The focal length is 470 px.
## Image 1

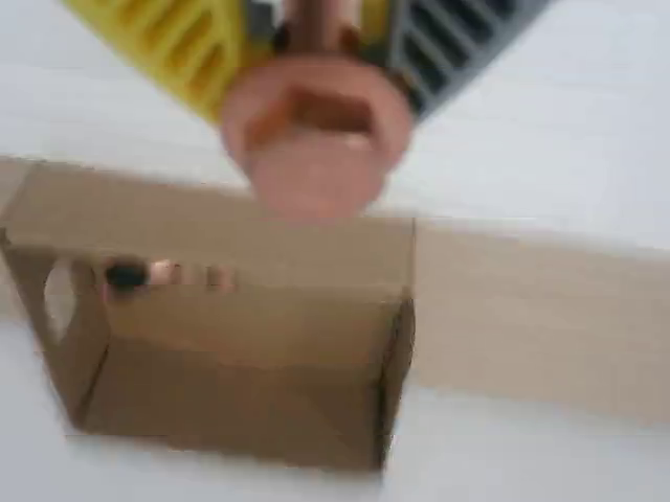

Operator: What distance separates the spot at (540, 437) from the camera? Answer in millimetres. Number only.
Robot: 333
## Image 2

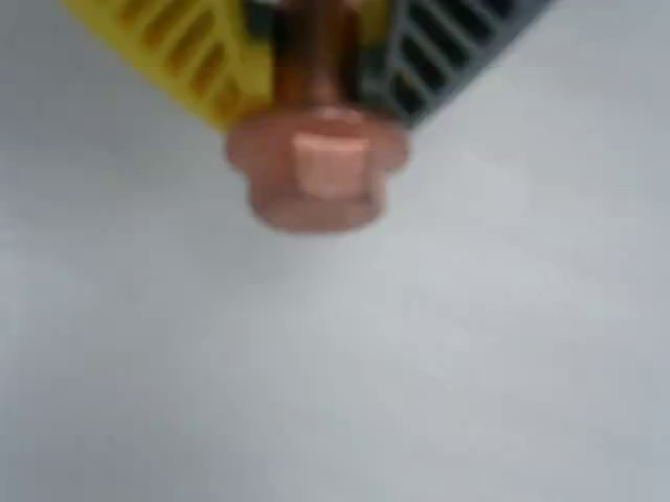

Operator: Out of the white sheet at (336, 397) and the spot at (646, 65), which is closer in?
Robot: white sheet at (336, 397)
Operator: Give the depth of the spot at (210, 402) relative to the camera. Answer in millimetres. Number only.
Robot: 154
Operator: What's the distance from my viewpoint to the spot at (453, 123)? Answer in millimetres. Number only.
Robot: 192
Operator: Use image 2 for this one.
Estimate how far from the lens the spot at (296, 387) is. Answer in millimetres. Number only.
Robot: 156
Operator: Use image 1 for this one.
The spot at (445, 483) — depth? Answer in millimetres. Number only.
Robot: 306
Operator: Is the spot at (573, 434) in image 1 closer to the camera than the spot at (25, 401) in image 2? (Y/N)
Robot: N
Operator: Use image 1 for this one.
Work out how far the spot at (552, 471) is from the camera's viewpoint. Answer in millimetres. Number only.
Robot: 312
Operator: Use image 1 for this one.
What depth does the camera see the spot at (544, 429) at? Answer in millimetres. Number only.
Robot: 338
